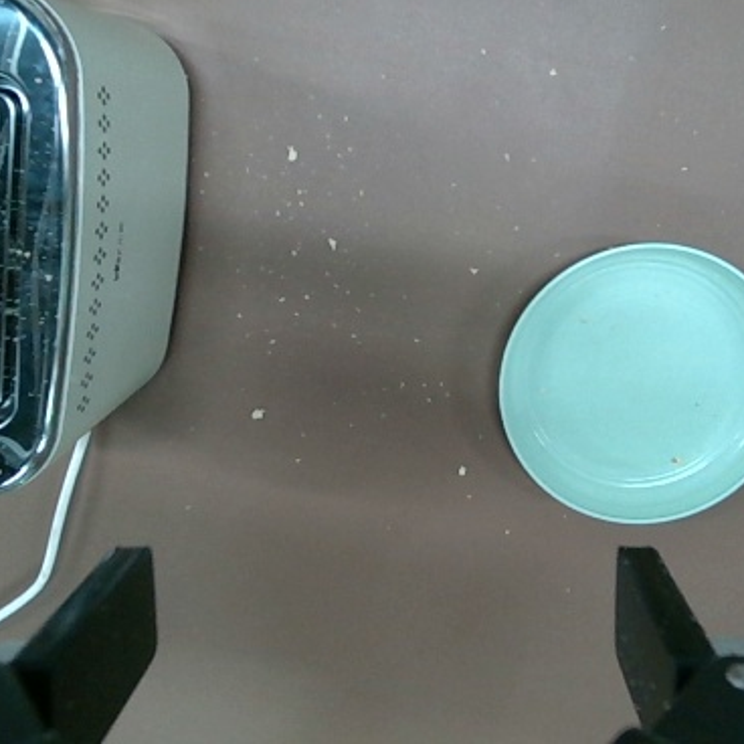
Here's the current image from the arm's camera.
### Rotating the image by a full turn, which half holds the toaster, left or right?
left

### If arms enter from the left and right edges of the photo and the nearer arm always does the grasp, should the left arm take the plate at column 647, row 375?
no

